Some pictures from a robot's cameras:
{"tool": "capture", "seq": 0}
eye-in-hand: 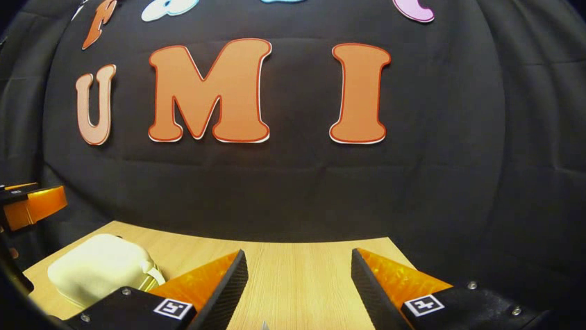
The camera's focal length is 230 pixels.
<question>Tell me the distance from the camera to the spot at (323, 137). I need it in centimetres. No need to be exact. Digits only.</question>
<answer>58</answer>
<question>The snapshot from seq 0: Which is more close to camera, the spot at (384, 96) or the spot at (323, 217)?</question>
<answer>spot at (384, 96)</answer>
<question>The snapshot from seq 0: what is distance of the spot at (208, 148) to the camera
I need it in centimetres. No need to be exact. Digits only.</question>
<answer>59</answer>
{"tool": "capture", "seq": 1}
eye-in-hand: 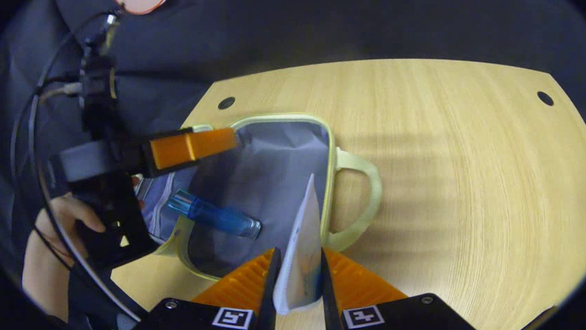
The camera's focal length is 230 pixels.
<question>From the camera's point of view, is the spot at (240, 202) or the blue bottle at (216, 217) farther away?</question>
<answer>spot at (240, 202)</answer>
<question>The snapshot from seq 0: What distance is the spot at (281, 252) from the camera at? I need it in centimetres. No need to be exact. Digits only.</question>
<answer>64</answer>
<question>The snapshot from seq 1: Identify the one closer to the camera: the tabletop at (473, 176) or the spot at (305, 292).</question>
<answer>spot at (305, 292)</answer>
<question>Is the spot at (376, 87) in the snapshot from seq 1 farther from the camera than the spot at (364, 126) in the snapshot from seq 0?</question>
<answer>no</answer>
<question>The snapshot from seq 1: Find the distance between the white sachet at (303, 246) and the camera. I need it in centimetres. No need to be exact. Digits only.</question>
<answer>12</answer>
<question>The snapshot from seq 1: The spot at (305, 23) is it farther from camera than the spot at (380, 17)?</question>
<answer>yes</answer>
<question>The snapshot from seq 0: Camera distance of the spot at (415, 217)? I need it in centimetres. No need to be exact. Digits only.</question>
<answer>67</answer>
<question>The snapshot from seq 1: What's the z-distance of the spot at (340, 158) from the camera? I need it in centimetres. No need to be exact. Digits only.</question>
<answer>32</answer>
